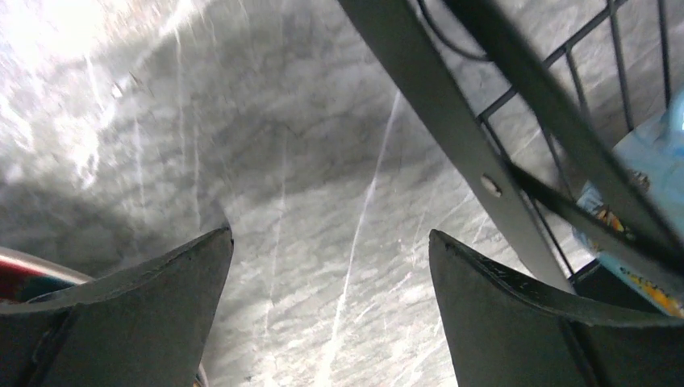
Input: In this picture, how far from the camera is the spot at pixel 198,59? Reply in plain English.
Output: The spot at pixel 198,59 has a depth from the camera of 4.4 inches.
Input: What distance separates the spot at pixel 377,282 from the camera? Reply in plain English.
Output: The depth at the spot at pixel 377,282 is 7.8 inches.
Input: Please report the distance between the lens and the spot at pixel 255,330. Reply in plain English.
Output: The spot at pixel 255,330 appears at a camera distance of 7.5 inches.
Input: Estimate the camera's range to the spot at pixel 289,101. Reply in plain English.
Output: From the lens, the spot at pixel 289,101 is about 5.0 inches away.
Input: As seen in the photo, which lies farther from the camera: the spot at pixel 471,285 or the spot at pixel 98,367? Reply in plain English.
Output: As for the spot at pixel 471,285 and the spot at pixel 98,367, the farther away is the spot at pixel 471,285.
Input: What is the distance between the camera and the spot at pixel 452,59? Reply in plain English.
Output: From the lens, the spot at pixel 452,59 is about 5.4 inches away.
